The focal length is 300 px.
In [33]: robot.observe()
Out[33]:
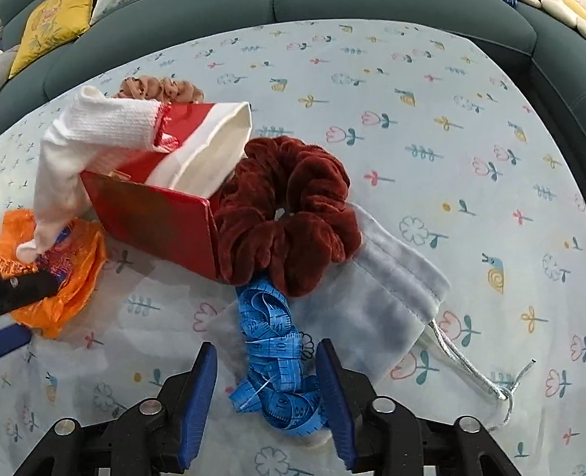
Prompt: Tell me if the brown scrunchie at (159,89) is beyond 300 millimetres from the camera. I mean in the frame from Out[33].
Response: No

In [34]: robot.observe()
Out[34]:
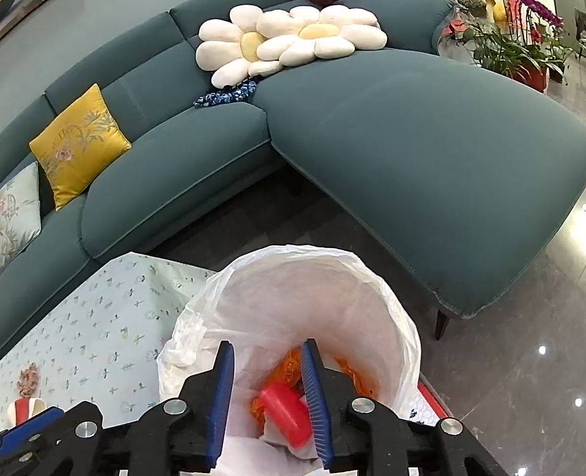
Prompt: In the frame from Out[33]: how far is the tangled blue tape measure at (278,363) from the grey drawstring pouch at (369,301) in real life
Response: approx 48 millimetres

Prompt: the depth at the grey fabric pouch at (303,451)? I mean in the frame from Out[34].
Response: I'd estimate 323 millimetres.

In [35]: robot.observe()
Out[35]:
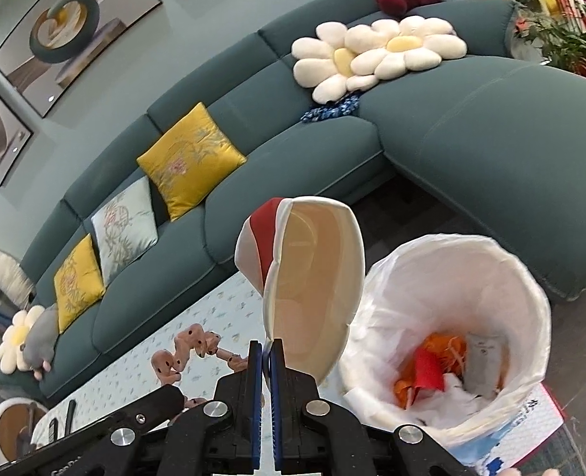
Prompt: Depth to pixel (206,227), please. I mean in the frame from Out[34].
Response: Maybe 1207 millimetres.

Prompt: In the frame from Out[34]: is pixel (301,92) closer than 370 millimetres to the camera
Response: No

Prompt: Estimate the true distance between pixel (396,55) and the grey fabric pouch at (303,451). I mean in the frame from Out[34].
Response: About 1142 millimetres.

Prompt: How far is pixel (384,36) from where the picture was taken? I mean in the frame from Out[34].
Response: Roughly 970 millimetres from the viewpoint.

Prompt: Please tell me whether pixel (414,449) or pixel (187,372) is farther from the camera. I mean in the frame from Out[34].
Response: Pixel (187,372) sits farther back.

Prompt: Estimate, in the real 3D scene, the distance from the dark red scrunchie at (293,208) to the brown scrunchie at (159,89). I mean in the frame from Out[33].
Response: approx 125 millimetres

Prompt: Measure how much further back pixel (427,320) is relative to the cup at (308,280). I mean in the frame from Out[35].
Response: Pixel (427,320) is 298 millimetres farther back.

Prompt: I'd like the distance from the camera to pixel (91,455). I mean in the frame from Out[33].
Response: Around 50 millimetres.

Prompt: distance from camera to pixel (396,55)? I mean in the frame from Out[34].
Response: 866 millimetres from the camera.

